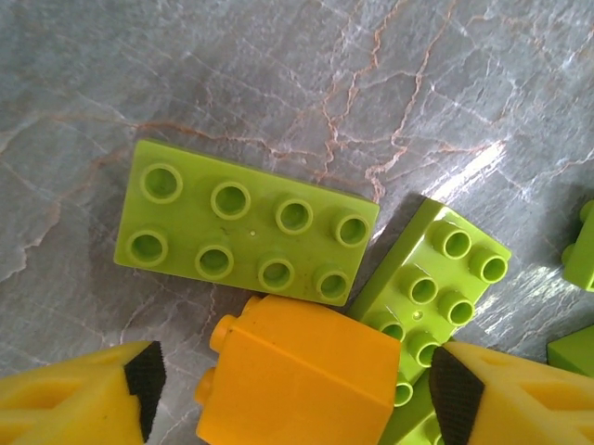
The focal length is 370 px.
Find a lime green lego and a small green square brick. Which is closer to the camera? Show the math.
Lime green lego: at (207, 218), depth: about 9.0 cm
Small green square brick: at (413, 425), depth: about 11.3 cm
Comparison: 9.0 < 11.3
Closer: lime green lego
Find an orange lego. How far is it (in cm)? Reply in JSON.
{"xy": [303, 375], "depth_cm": 7.5}
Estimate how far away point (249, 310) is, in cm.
9.0
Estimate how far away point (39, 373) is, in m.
0.071
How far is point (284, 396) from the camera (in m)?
0.077
